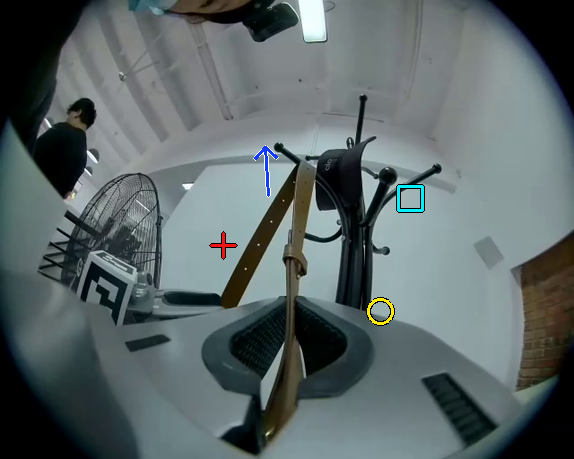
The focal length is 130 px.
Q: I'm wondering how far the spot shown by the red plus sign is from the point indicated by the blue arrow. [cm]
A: 90.3 centimetres
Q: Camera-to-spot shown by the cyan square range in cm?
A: 69.2 centimetres
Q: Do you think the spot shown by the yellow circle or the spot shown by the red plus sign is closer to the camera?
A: The spot shown by the yellow circle
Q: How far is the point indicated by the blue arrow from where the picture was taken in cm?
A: 107.1 centimetres
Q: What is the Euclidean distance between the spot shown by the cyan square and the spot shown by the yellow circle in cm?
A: 71.9 centimetres
